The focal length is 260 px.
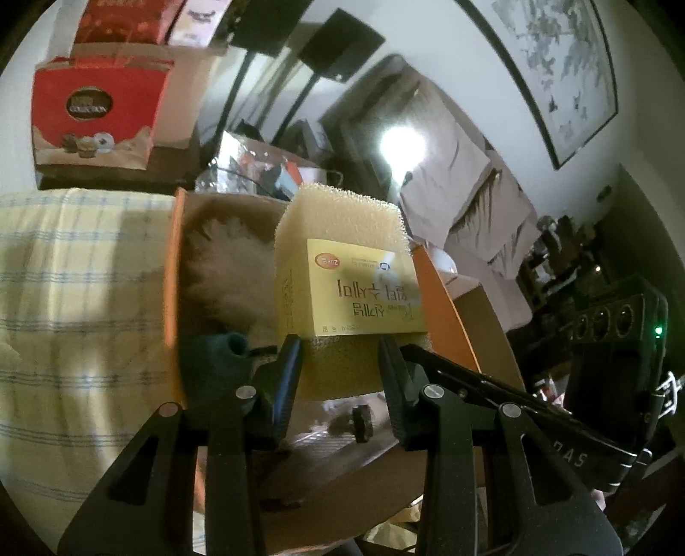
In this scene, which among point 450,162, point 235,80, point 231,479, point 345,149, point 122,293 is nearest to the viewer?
point 231,479

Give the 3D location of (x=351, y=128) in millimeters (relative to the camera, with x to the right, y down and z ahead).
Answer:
(39, -527, 845)

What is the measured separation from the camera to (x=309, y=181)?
71.4 centimetres

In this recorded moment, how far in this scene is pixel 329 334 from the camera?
10.6 centimetres

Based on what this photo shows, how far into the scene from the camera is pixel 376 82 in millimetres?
794

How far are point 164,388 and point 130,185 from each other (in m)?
0.489

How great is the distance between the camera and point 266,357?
179 millimetres

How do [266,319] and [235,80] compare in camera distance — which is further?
[235,80]

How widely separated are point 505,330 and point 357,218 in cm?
155.6

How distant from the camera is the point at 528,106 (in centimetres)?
96.0

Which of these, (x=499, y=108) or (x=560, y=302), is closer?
(x=499, y=108)

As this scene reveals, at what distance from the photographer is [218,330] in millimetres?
205

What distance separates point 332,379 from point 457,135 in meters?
1.062

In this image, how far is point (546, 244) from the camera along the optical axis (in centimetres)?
210.2

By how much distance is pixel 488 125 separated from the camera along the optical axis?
1066 mm

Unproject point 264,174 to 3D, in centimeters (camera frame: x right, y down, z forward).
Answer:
(-18.9, -25.4, 60.8)

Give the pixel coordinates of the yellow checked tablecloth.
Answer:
(77, 291)

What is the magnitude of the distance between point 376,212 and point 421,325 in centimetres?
7.0
